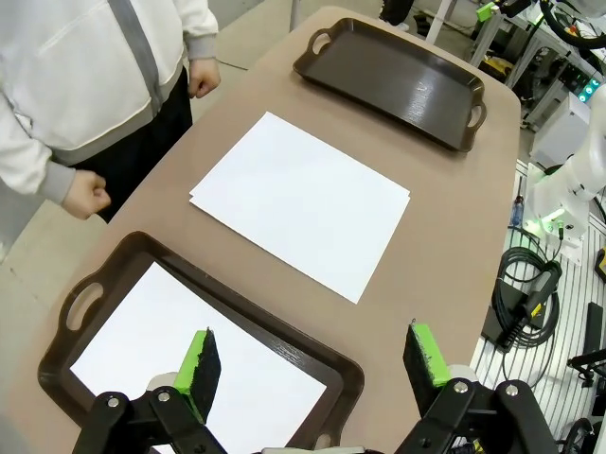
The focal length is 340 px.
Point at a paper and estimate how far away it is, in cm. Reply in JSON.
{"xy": [294, 194], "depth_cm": 54.0}
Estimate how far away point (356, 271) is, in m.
0.497
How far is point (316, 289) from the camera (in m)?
0.480
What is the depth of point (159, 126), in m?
0.635
